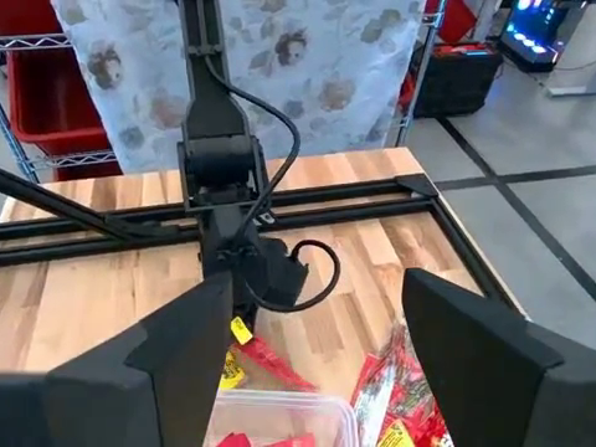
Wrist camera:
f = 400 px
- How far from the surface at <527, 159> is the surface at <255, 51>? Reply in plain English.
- Straight-line distance, the surface at <255, 51> to the surface at <527, 159>: 1.878 m.
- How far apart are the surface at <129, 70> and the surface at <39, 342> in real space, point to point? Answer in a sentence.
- The direct distance between the surface at <129, 70> and the surface at <39, 342> works out to 0.620 m.
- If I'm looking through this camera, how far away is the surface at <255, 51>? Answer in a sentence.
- In camera coordinates, the surface at <255, 51> has a depth of 0.979 m.
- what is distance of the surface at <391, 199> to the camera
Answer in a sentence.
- The surface at <391, 199> sits 0.709 m from the camera.
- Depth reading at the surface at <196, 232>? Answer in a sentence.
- From where the picture was taken, the surface at <196, 232> is about 0.629 m away.
